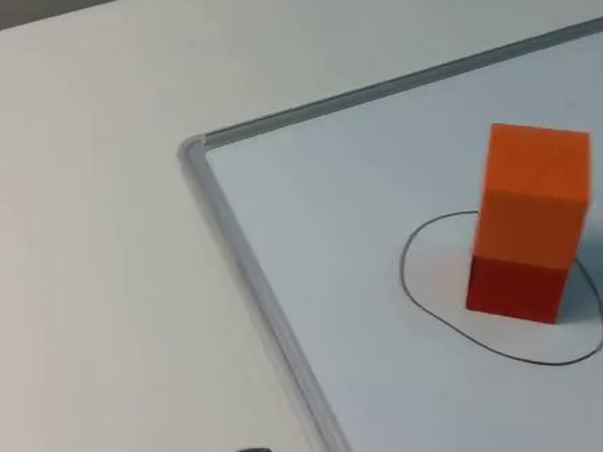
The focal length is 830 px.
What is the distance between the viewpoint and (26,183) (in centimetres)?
58.5

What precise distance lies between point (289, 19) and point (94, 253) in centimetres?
28.9

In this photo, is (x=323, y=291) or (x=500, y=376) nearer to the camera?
(x=500, y=376)

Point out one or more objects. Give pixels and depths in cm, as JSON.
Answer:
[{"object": "orange cube", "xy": [534, 194], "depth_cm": 39.5}, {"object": "circle", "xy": [423, 309], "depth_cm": 47.3}, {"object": "bare white table", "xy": [45, 268], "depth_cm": 52.6}]

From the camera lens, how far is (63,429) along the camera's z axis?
0.442 m

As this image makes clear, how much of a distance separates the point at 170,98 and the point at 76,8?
0.701ft

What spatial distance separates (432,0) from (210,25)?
0.189 meters

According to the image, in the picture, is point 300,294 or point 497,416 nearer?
point 497,416

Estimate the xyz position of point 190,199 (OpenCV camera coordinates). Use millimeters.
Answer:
(-75, -18, 561)

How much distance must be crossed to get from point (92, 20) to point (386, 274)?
0.385 metres

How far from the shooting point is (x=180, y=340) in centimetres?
47.9

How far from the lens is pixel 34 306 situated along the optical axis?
0.505 metres

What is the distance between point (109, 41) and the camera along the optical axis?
70.5 centimetres

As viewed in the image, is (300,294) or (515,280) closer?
(515,280)

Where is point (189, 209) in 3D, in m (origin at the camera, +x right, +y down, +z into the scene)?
(-0.075, -0.011, 0.555)

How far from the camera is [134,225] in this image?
548 millimetres

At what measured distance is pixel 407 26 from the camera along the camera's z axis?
2.265ft

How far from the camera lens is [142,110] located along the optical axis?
0.635 m
